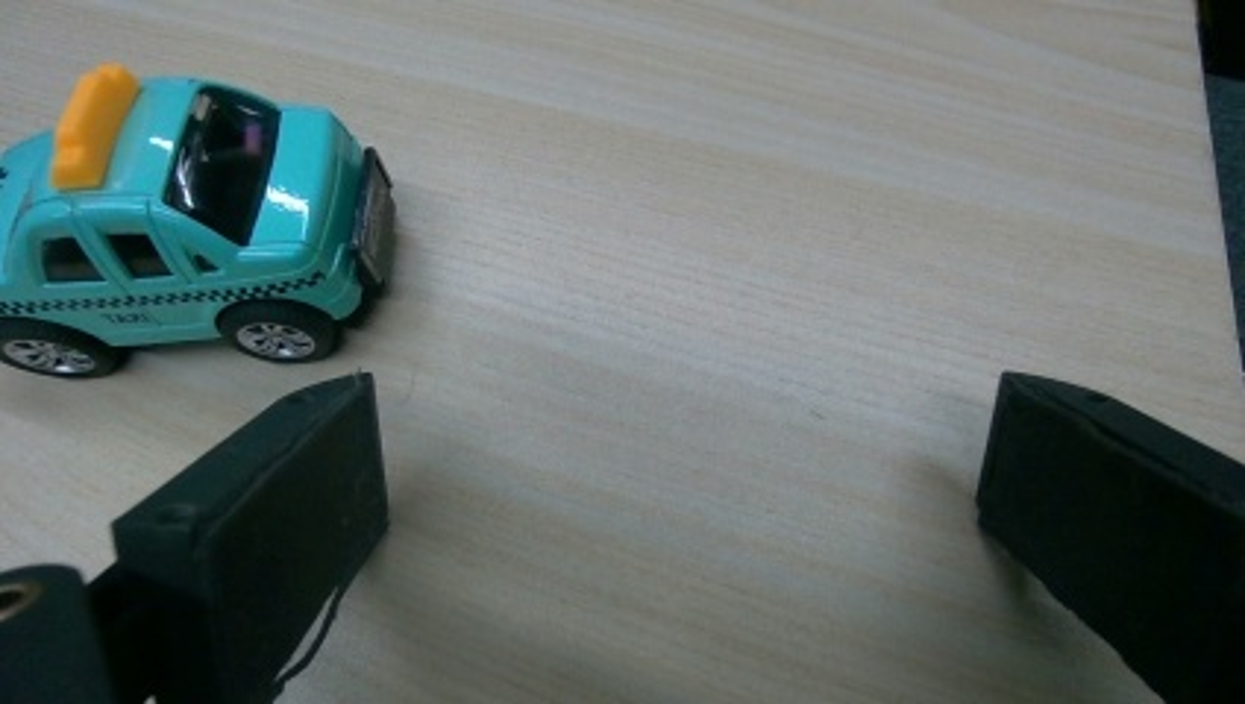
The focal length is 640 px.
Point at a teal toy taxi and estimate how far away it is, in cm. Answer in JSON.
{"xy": [195, 200], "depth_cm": 8.7}
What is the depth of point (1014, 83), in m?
0.141
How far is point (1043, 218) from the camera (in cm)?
12.3
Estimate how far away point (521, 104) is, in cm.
14.0
